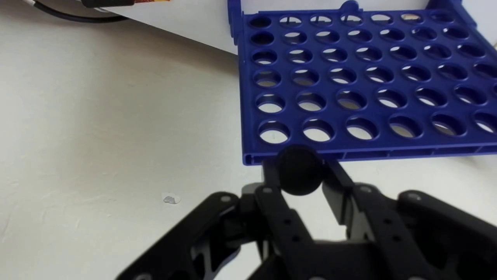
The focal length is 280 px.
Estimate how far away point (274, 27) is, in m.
0.293
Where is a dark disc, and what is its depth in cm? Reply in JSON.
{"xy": [298, 169], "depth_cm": 17.1}
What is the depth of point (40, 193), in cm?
26.0
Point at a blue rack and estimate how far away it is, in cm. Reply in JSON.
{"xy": [366, 86], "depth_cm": 24.2}
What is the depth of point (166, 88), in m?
0.388
